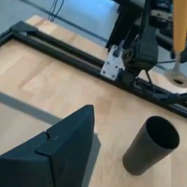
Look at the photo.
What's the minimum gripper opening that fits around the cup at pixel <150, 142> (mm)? The cup at pixel <150, 142> measures 64 mm across.
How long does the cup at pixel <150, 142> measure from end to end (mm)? Along its longest axis, the cup at pixel <150, 142> measures 144 mm.
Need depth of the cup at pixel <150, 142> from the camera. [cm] The cup at pixel <150, 142> is at a depth of 37.4 cm.
